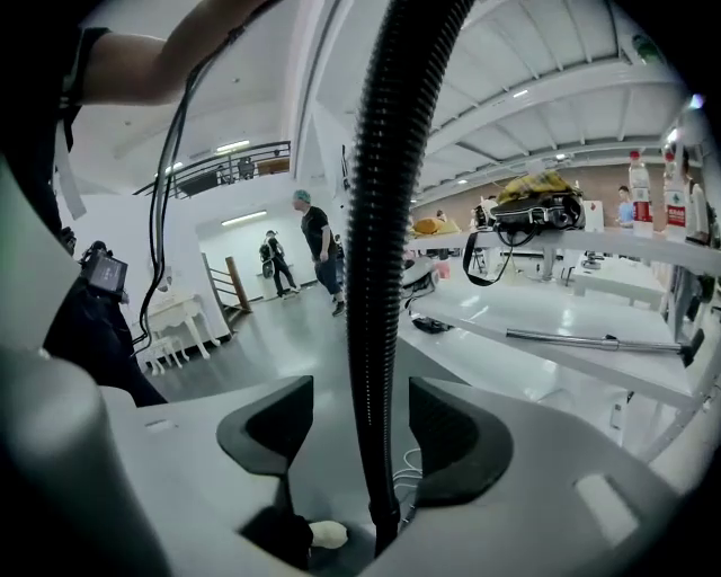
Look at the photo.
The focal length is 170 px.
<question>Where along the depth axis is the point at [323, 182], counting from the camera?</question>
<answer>~3.526 m</answer>
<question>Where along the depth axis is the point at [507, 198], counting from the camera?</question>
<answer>~0.431 m</answer>
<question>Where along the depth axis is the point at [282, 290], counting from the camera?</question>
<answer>~3.974 m</answer>
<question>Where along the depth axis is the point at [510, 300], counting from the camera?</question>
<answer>~0.748 m</answer>
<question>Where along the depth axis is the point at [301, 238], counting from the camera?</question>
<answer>~4.499 m</answer>
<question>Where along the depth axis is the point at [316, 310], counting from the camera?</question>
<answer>~2.538 m</answer>
